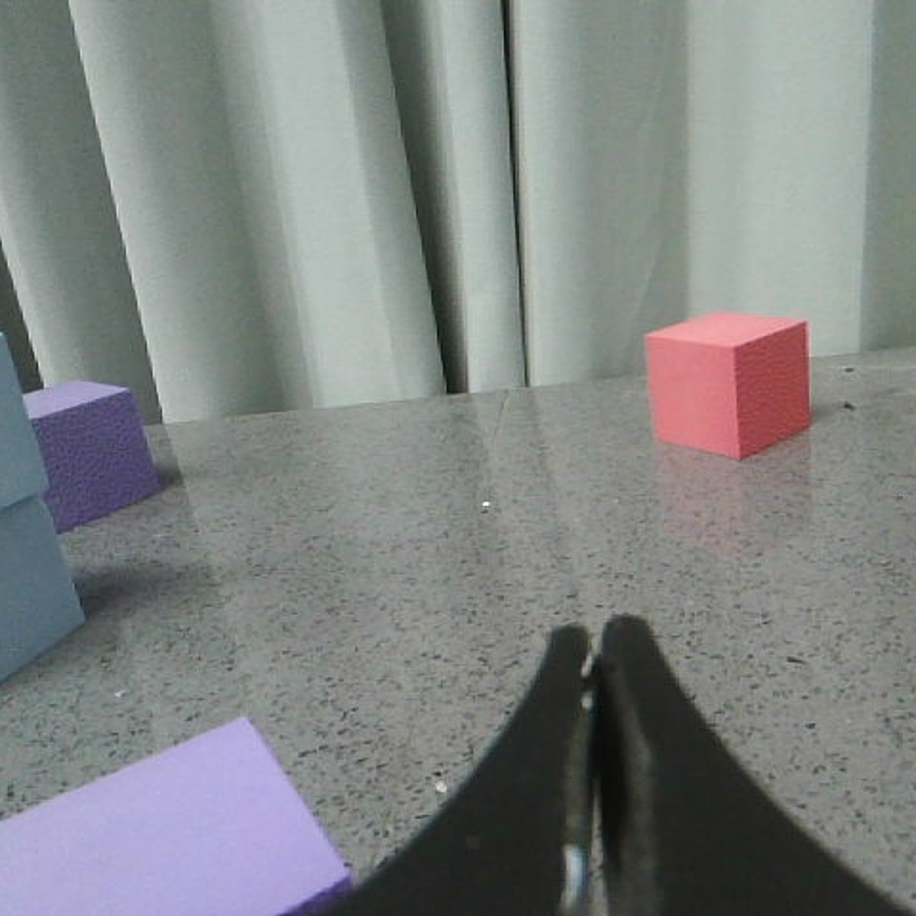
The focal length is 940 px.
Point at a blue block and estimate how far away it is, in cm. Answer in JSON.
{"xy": [37, 609], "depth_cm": 35.9}
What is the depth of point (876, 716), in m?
0.28
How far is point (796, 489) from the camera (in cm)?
43.3
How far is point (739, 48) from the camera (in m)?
0.60
